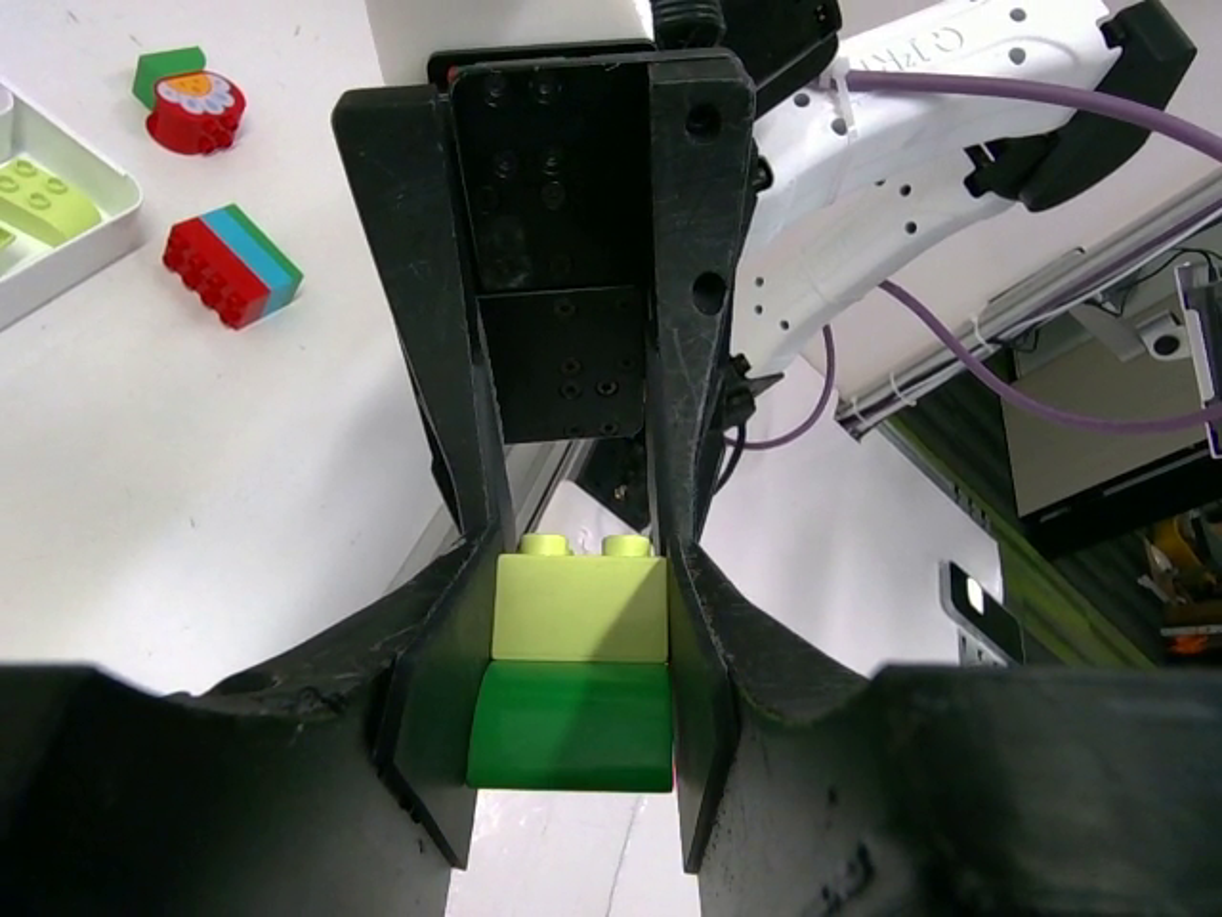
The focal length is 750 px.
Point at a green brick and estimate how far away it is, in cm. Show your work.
Pixel: (558, 725)
Edge pixels: (569, 789), (571, 663)
Apparent size = √((571 − 569)² + (789 − 663)²) = 126 px
Real size ≈ 2.0 cm
Distance = focal length × real size / apparent size = 750 × 2.0 / 126 = 11.9 cm
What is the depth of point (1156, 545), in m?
4.665
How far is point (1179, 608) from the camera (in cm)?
430.7
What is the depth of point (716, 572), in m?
0.119
